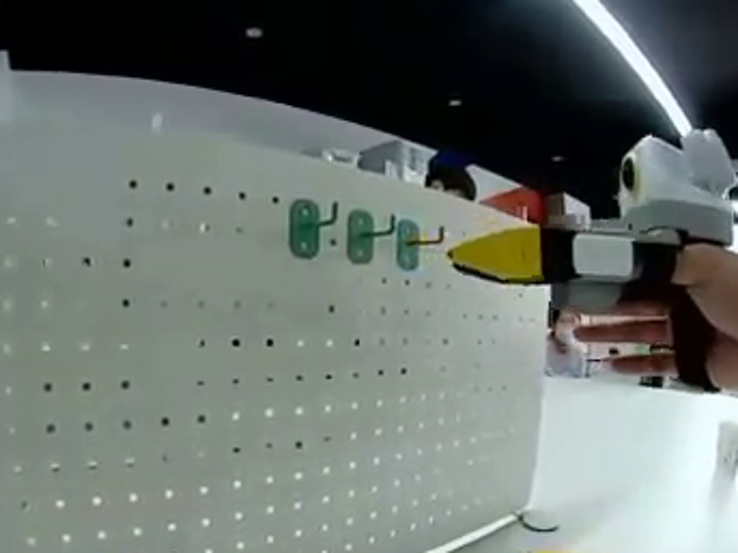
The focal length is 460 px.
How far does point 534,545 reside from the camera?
42.8cm

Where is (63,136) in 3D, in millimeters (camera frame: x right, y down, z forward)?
(-189, -98, 233)

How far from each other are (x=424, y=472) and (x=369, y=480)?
0.069m

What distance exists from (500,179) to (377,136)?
1533 mm

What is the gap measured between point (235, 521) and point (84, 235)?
0.227 meters

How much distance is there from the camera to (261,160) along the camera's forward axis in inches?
12.53

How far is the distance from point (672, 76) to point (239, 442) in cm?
380.9

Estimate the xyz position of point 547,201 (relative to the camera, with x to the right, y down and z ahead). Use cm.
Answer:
(199.3, -89.3, 480.0)

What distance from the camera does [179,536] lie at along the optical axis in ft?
0.853

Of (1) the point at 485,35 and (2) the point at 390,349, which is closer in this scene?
(2) the point at 390,349

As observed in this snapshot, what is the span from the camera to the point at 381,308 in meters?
0.378

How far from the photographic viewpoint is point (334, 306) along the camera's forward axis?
35.0cm

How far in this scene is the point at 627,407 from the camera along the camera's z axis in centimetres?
124.9

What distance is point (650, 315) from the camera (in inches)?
10.39

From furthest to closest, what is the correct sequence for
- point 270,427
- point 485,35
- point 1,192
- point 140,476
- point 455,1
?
point 485,35
point 455,1
point 270,427
point 140,476
point 1,192

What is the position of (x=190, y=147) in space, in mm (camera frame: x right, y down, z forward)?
(-118, -92, 286)

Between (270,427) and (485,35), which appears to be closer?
(270,427)

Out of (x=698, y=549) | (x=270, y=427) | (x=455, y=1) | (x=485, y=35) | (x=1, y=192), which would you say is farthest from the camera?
(x=485, y=35)

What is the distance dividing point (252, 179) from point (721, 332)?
12.92 inches

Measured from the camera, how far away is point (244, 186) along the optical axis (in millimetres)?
309

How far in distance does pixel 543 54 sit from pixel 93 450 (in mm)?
3324

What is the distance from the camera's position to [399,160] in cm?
309.5

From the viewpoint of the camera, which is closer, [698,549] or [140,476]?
[140,476]
